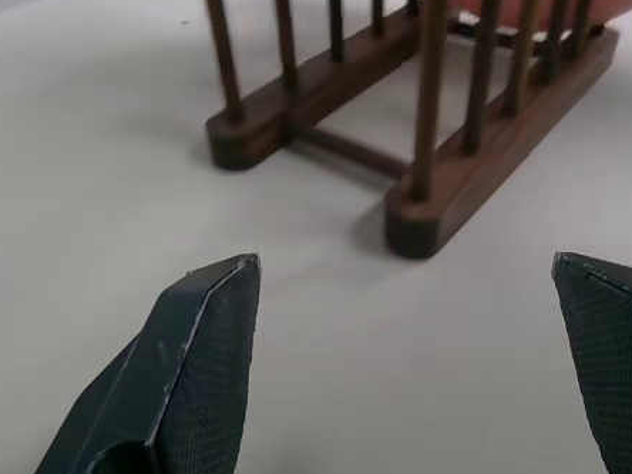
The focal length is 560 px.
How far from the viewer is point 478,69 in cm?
19.3

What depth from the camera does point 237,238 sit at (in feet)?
0.693

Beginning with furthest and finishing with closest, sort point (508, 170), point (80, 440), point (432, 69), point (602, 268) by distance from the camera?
point (508, 170) → point (432, 69) → point (602, 268) → point (80, 440)

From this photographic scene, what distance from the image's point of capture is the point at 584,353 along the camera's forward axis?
9.1 cm

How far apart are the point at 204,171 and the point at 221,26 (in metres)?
0.062

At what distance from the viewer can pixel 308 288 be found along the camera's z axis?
0.626 ft

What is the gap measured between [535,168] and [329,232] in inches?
3.86

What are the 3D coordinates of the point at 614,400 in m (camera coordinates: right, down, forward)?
(0.044, 0.024, 0.079)

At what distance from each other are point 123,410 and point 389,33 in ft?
0.930

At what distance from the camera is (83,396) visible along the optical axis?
0.219ft

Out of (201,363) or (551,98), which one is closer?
(201,363)

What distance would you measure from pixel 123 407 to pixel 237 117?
19.1 cm

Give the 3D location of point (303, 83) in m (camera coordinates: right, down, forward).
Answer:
(-0.006, -0.074, 0.268)

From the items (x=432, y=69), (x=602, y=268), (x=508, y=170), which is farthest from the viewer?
(x=508, y=170)

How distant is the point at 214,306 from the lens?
0.079 m

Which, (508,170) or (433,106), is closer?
(433,106)

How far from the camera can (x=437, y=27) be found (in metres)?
0.158

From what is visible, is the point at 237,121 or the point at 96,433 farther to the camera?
the point at 237,121

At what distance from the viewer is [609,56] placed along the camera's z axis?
29.8cm

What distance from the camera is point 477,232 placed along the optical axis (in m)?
0.209

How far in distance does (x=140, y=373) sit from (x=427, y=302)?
5.12 inches

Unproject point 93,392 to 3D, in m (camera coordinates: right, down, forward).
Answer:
(-0.026, 0.018, 0.067)
